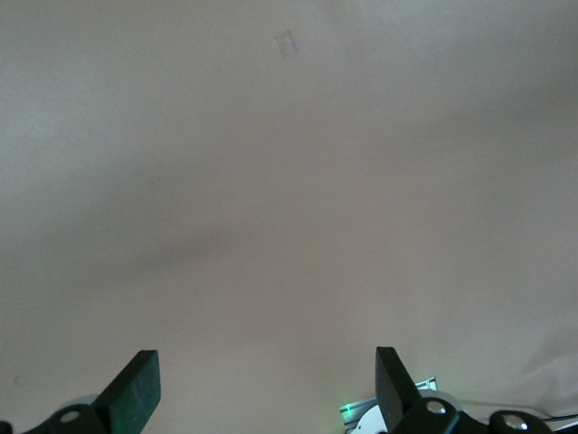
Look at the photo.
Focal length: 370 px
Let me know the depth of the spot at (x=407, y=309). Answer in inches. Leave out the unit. 25.0
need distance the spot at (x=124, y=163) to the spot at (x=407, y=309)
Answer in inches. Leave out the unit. 20.1
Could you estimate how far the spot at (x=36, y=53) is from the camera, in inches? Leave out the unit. 17.7
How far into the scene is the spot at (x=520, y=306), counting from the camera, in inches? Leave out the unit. 25.8
